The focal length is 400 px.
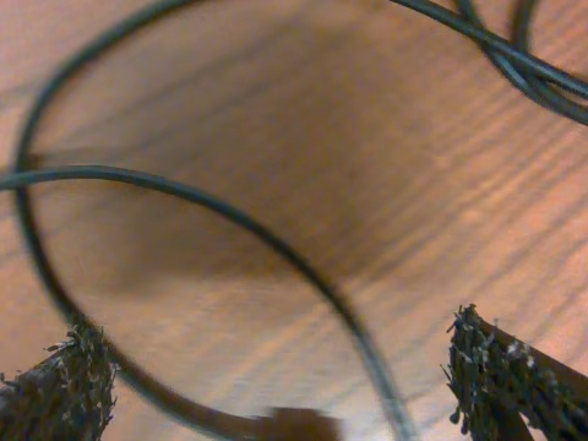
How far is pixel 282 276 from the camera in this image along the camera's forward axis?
0.145 m

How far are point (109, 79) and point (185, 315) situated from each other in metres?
0.095

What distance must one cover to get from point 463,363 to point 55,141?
15.3cm

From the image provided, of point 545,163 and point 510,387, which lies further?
point 545,163

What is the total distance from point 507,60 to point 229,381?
154 millimetres

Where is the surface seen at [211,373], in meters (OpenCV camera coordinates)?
(-0.030, 0.055, 0.141)

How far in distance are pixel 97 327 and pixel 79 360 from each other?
0.203 feet

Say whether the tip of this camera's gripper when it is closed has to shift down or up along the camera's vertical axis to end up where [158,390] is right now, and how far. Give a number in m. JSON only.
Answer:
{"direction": "down", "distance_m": 0.026}

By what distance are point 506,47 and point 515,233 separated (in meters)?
0.067

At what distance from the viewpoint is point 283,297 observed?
144 mm

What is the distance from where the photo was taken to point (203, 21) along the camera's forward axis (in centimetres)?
15.2

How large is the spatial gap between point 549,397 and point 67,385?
0.298 feet

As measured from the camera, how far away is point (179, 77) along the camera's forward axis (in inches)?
5.89

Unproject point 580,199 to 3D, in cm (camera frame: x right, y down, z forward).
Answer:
(10.4, -0.8, 15.0)

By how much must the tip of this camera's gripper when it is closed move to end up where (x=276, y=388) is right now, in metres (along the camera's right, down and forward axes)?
(0.000, 0.025, 0.046)

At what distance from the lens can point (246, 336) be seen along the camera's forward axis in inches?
5.62

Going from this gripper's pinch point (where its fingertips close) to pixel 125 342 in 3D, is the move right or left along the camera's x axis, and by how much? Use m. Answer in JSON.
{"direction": "left", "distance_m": 0.056}

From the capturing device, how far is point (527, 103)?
0.153 metres

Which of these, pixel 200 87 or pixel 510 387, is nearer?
pixel 510 387

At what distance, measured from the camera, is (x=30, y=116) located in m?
0.145

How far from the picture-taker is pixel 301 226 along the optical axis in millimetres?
146

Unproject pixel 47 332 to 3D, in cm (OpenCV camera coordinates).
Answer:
(-9.1, 4.1, 14.1)

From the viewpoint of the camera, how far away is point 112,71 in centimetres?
14.9

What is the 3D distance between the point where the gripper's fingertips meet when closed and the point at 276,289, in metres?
0.051
